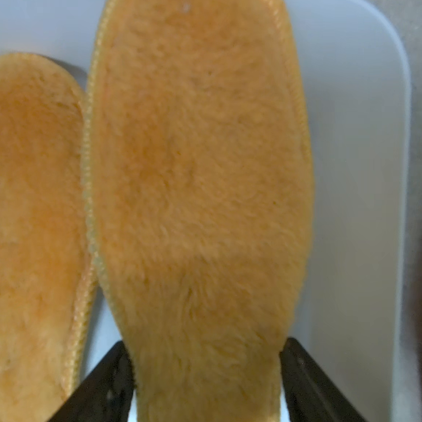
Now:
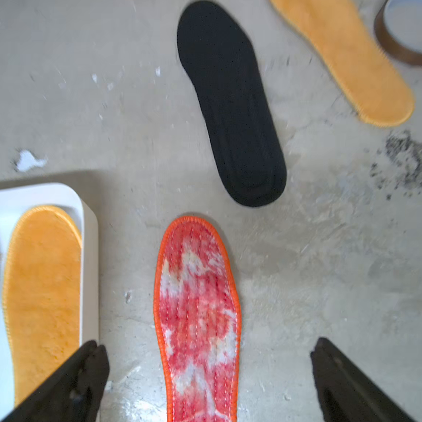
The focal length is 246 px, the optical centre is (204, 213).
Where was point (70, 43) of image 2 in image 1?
out of view
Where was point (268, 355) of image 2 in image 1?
out of view
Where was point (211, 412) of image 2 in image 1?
out of view
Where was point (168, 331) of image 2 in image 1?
out of view
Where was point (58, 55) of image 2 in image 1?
out of view
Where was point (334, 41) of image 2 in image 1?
out of view
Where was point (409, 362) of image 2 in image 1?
out of view
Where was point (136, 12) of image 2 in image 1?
out of view
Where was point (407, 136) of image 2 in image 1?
out of view
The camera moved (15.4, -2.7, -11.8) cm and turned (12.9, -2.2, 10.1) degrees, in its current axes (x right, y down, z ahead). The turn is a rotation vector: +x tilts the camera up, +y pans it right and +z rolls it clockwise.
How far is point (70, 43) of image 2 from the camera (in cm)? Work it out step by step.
Same point in image 1: out of view, so can't triangulate
Depth by eye: about 28.7 cm
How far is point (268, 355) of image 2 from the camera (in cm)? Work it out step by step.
Same point in image 1: out of view, so can't triangulate
Depth by eye: about 20.8 cm
